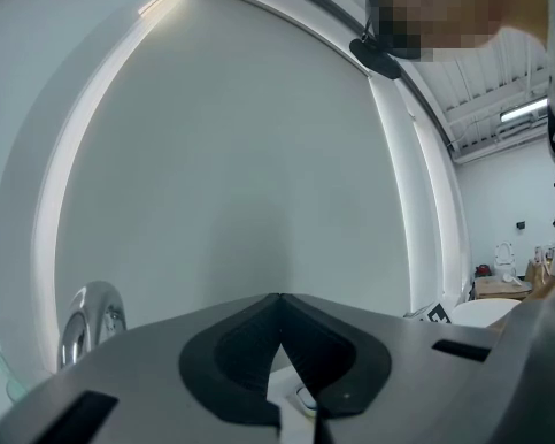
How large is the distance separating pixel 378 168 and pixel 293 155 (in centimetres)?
63.5

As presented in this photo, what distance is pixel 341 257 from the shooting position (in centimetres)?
61.4

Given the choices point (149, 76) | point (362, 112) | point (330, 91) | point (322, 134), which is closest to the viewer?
point (149, 76)

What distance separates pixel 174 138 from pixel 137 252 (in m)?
0.29

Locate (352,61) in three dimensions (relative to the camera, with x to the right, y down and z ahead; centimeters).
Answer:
(61.6, -133.2, 102.6)

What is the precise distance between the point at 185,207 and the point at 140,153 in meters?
0.18

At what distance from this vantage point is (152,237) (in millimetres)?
335

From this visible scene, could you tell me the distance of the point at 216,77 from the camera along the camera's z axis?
0.46m

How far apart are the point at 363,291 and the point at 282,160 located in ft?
2.01

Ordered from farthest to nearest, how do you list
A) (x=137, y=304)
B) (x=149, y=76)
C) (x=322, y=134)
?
(x=322, y=134) → (x=149, y=76) → (x=137, y=304)

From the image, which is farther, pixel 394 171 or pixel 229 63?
pixel 394 171

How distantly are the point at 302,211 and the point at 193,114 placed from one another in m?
0.44

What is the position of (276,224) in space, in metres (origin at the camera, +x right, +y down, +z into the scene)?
(-0.003, 0.009, 0.497)

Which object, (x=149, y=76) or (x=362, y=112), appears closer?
(x=149, y=76)

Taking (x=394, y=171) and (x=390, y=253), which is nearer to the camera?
(x=390, y=253)

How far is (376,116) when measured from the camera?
3.501ft

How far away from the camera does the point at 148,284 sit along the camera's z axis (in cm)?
31.6

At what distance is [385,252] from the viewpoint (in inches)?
31.30

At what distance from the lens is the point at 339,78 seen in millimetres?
881

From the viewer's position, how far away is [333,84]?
823 mm

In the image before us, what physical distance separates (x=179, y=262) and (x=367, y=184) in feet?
2.77

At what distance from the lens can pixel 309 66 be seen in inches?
29.20

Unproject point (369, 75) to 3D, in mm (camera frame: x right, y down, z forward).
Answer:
(834, -1328, 1141)
